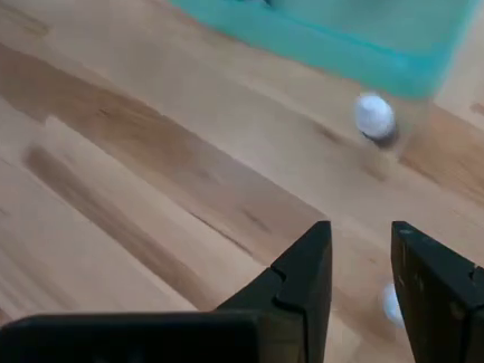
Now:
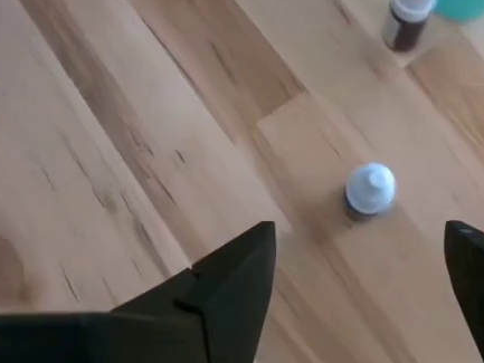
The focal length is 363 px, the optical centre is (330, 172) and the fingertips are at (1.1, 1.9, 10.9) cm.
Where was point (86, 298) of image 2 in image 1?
out of view
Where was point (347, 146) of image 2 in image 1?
[377, 250]
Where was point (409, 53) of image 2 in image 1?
[395, 145]
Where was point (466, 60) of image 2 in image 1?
[447, 128]
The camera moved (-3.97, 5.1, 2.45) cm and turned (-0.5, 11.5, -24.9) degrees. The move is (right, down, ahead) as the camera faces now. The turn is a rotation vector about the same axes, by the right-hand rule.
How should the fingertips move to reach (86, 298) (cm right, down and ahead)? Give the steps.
In image 1: out of view, so can't triangulate
Estimated depth ≈ 15.2 cm
Right of the camera ≈ -10.4 cm
Down from the camera ≈ 5.3 cm
Offset = (right, down, depth) − fingertips = (-10.4, 5.3, 15.2) − (1.1, 1.9, 10.9) = (-11.5, 3.4, 4.3) cm
Is that point where the fingertips would close? no
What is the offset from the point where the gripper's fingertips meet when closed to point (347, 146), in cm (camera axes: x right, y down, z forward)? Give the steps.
In image 1: (377, 250)
Lens distortion: small
With the camera's turn undone = (377, 250) rotated by (0.5, -11.5, 24.9) degrees = (269, 244)
Shift in y = 244 − 146 = 98 px
Pixels from centre = 244 − 172 = 72 px
Depth = (focal length × move down − pixels from centre × move ahead) ÷ shift = (363 × 5.1 − 72 × 2.45) ÷ 98 = (1851.3 − 176.4) ÷ 98 = 1674.9 ÷ 98 = 17.1 cm
Right of the camera = (x − centre x) × depth ÷ focal length = (347 − 330) × 17.1 ÷ 363 = 0.8 cm
Down from the camera = (y − centre y) × depth ÷ focal length = (146 − 172) × 17.1 ÷ 363 = -1.2 cm
Offset = (right, down, depth) − fingertips = (0.8, -1.2, 17.1) − (1.1, 1.9, 10.9) = (-0.3, -3.1, 6.2) cm
Is that point where the fingertips would close? no
